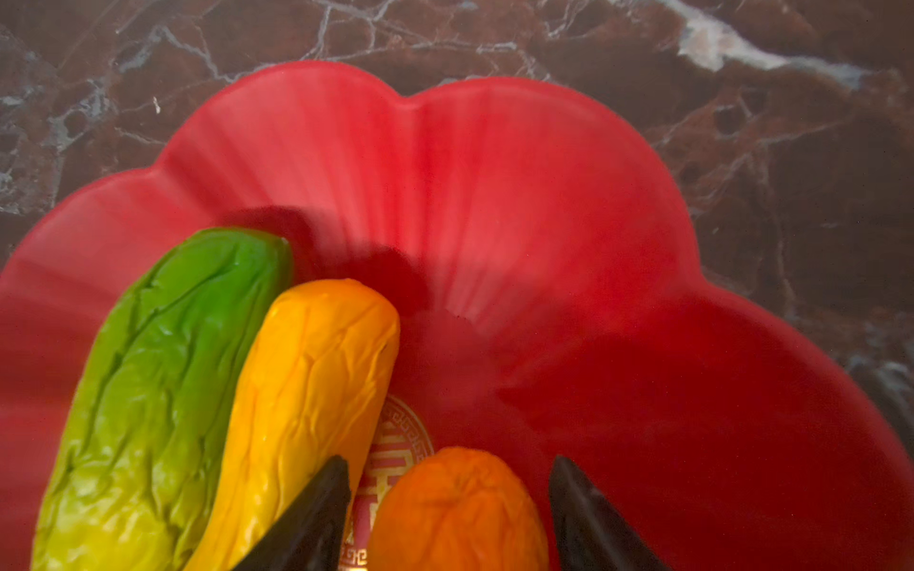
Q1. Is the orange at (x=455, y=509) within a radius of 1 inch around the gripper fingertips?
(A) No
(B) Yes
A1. (B)

